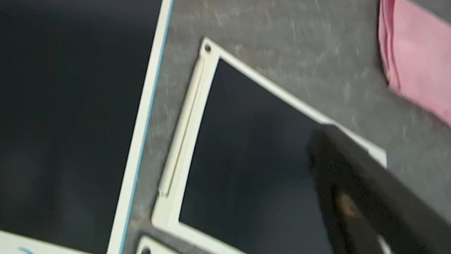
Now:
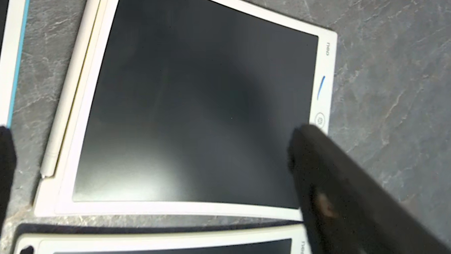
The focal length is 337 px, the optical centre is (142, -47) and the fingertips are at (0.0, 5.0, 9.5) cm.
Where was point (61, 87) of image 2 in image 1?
[174, 131]
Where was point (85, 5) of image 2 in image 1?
[191, 76]
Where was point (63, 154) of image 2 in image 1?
[174, 181]
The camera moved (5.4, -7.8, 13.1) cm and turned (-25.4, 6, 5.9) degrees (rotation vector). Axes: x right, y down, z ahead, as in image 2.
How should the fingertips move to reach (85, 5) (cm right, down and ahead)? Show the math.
In image 1: (191, 76)
Lens distortion: small, but non-square pixels can throw off triangulation
Depth ~ 22.6 cm
Right of the camera ~ -3.8 cm
Down from the camera ~ 3.3 cm
Offset = (right, down, depth) - fingertips = (-3.8, 3.3, 22.6) - (0.0, 5.0, 9.5) = (-3.8, -1.7, 13.1) cm
If I closed now, would that point be between the fingertips? no
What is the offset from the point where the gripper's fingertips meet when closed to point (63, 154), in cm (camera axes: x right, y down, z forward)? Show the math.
In image 1: (174, 181)
Lens distortion: small
Corrected for the turn = (174, 181) rotated by (25.4, -6, -5.9) degrees = (148, 2)
Parallax in y = 2 - 154 = -152 px
Pixels from centre = 2 - (-47) = 49 px
Depth = (focal length * move down - pixels from centre * move ahead) / parallax = (337 * (-7.8) - 49 * 13.1) / (-152) = (-2628.6 - 641.9) / (-152) = -3270.5 / (-152) = 21.5 cm
Right of the camera ~ -5.1 cm
Down from the camera ~ 12.0 cm
Offset = (right, down, depth) - fingertips = (-5.1, 12.0, 21.5) - (0.0, 5.0, 9.5) = (-5.1, 7.0, 12.0) cm
If I closed now, would that point be between the fingertips? no
